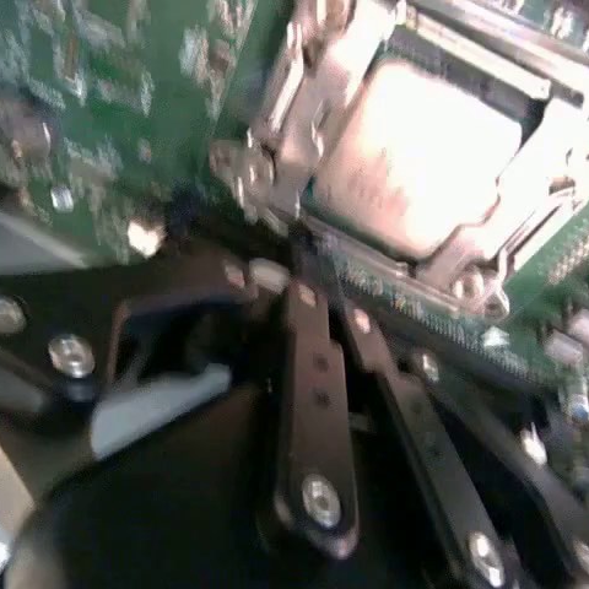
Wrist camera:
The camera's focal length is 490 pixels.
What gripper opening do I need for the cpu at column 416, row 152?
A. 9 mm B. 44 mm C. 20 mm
B.
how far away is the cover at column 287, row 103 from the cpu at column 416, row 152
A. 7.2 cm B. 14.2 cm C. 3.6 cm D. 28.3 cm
C.
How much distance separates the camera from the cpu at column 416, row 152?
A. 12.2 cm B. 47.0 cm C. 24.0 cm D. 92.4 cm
A.
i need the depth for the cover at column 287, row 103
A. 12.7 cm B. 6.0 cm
A.
